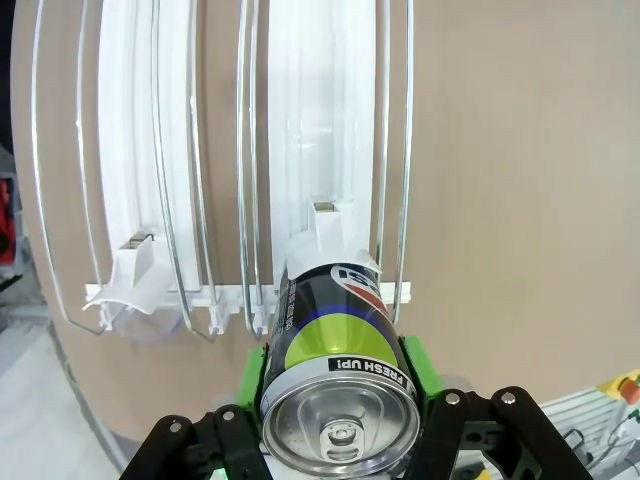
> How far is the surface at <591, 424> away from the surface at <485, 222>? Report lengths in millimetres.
683 mm
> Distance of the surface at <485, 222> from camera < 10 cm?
No
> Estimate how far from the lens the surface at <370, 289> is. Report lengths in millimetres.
152 mm
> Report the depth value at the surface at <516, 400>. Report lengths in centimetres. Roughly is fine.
10 cm
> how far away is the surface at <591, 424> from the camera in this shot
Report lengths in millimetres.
577 mm
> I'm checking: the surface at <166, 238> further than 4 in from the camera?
Yes
